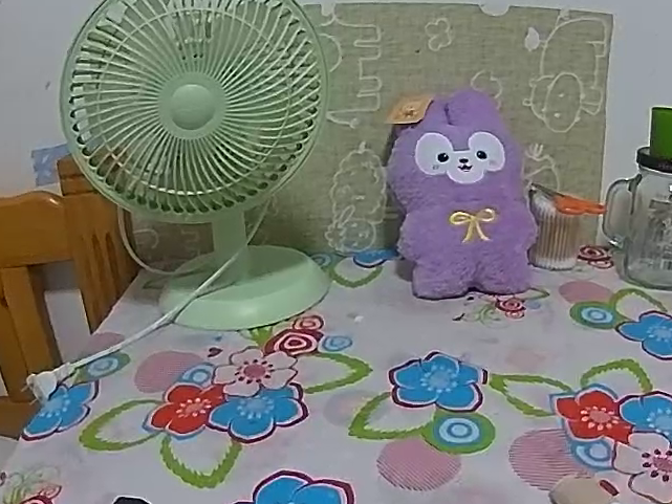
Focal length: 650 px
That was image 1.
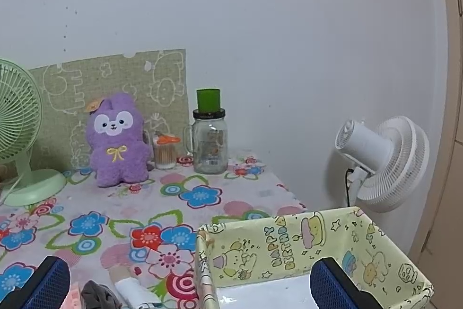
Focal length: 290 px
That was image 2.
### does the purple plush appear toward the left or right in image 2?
left

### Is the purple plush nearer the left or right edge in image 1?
right

